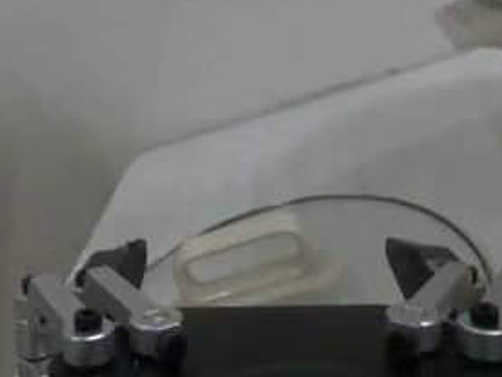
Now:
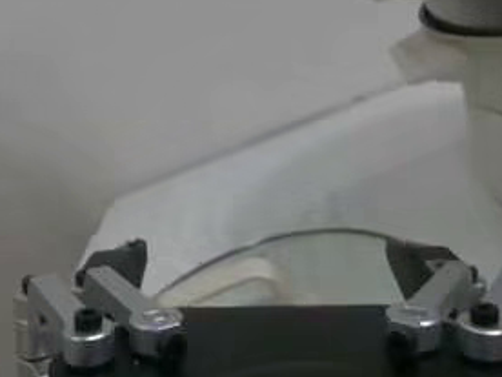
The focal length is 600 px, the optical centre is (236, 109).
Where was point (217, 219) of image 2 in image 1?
[240, 177]
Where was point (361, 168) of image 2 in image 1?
[390, 136]
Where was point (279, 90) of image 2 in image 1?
[310, 53]
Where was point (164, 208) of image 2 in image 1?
[187, 163]
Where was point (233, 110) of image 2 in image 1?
[263, 70]
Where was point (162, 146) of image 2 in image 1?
[189, 102]
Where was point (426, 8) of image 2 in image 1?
out of view
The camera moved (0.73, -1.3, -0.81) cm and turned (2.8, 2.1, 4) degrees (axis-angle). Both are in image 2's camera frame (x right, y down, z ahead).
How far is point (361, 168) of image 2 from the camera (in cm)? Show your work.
Same point in image 1: (390, 136)
Lens distortion: small
With the camera's turn undone = (390, 136) rotated by (-2.8, -2.1, -4) degrees = (370, 155)
Disparity in y = 155 - 168 = -13 px
Pixels from centre = 155 - 109 = 46 px
Depth = (focal length × move down - pixels from centre × move ahead) / disparity = (600 × (-1.3) - 46 × (-0.81)) / (-13) = (-780 - (-37.26)) / (-13) = -742.74 / (-13) = 57.1 cm
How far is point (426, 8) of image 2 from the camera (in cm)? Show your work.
Same point in image 1: out of view, so can't triangulate
Depth by eye ≈ 42.9 cm
